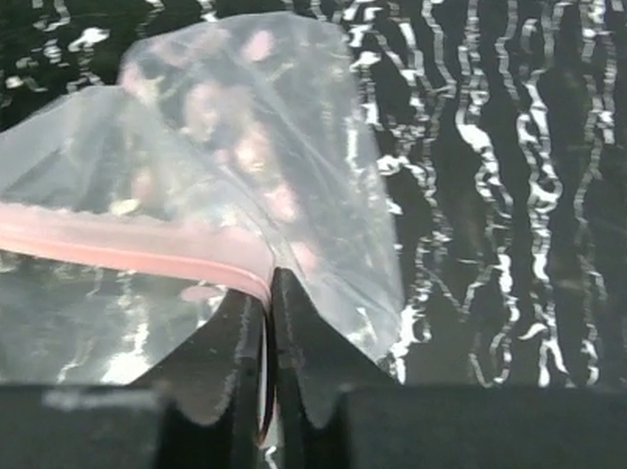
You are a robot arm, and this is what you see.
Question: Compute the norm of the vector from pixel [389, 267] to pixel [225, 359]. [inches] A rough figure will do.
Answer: 14 in

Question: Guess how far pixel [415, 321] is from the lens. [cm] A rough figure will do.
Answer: 46 cm

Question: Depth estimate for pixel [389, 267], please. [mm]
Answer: 447 mm

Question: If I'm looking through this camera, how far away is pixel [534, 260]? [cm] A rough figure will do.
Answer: 49 cm

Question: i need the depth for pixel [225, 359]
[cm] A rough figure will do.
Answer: 10 cm

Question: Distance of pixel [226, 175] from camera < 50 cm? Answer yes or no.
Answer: Yes

